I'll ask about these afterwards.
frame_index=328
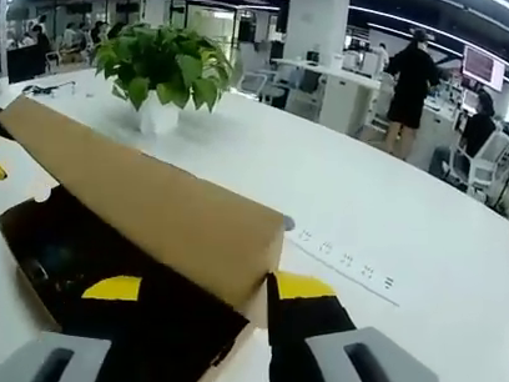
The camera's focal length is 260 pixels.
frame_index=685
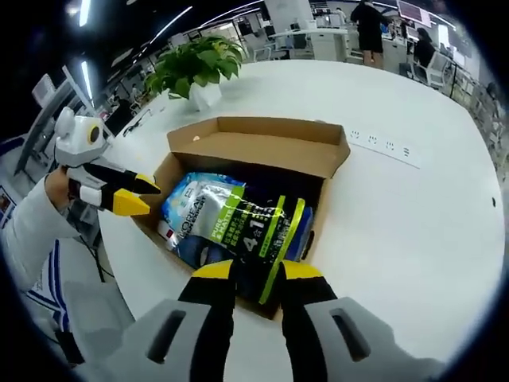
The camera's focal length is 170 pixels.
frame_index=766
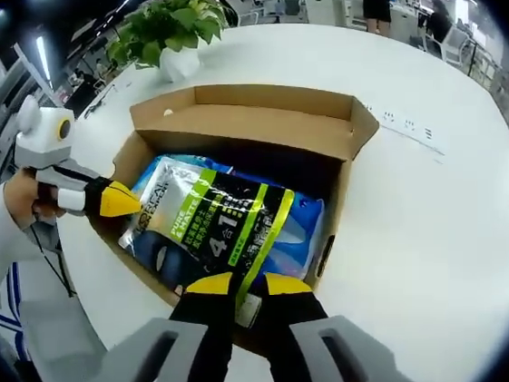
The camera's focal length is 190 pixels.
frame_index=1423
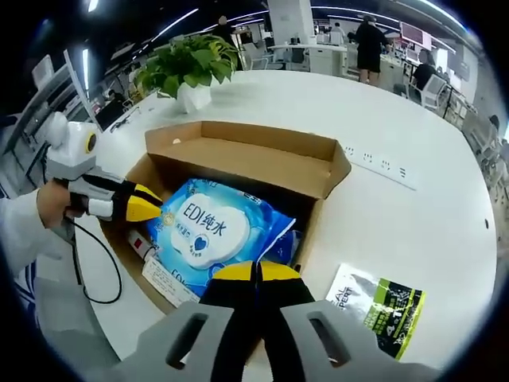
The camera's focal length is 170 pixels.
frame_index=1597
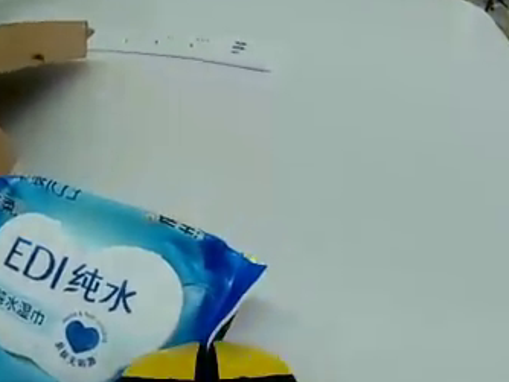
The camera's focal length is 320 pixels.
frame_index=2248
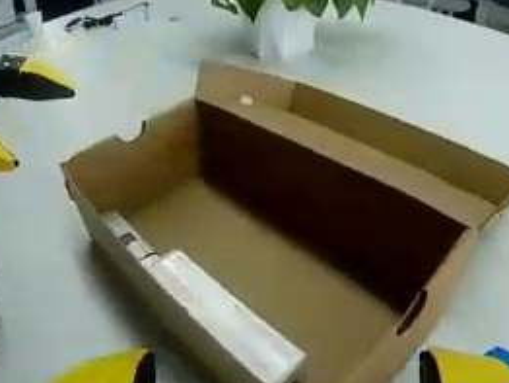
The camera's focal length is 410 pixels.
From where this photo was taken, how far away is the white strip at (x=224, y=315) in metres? 0.22
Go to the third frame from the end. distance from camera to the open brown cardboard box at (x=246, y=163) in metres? 0.21
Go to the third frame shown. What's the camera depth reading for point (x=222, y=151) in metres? 0.20
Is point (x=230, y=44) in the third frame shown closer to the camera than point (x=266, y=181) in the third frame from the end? no
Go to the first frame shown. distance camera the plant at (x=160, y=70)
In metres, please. 0.53
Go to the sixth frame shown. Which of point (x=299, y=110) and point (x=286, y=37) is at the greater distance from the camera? point (x=286, y=37)
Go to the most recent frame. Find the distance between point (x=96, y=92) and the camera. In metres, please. 0.70
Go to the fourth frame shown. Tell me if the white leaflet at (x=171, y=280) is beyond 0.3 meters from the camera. no
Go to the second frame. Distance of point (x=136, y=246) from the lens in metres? 0.31
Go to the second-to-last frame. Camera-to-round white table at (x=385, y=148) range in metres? 0.24
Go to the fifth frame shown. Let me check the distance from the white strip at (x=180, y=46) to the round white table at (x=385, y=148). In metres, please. 0.23
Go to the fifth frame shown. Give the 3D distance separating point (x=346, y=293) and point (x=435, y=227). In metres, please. 0.09
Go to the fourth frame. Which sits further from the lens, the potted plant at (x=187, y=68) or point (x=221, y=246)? potted plant at (x=187, y=68)
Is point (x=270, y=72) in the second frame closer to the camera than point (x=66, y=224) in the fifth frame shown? no
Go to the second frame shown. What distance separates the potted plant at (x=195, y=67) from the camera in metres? 0.41
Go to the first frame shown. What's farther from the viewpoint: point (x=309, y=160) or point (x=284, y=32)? point (x=284, y=32)
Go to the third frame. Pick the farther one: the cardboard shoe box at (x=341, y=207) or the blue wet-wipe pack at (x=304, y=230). blue wet-wipe pack
